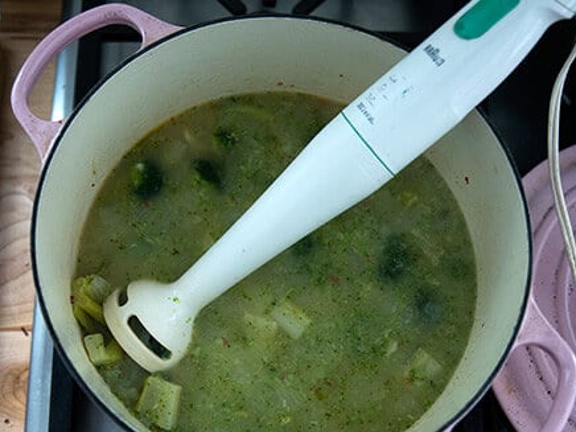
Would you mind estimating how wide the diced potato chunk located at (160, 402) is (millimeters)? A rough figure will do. 26 millimetres.
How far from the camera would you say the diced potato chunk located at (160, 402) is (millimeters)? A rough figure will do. 749 millimetres.
